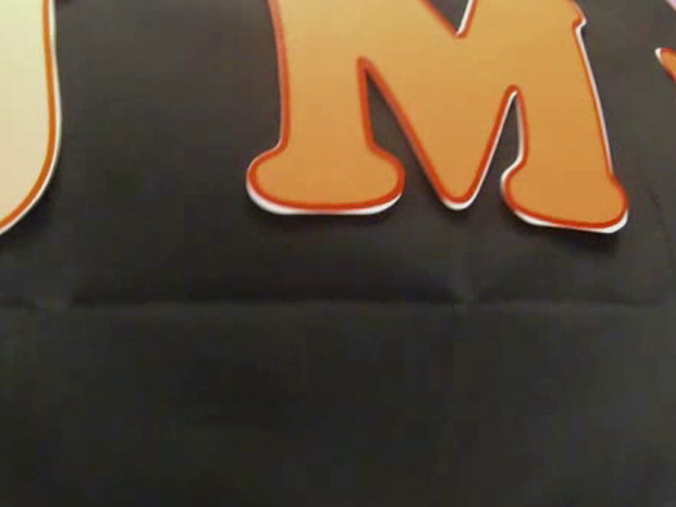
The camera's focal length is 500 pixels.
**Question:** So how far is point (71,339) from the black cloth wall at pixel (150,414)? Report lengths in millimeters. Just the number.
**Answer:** 96

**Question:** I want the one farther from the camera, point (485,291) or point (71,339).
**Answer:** point (485,291)

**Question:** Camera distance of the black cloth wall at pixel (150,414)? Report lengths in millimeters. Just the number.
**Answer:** 360

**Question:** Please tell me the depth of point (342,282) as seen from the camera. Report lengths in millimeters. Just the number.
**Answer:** 379

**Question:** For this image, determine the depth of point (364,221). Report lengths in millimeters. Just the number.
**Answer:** 380

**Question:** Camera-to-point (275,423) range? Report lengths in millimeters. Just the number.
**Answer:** 378

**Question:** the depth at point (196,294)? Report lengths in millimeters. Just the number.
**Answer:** 359

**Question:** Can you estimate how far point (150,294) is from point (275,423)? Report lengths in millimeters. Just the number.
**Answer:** 153

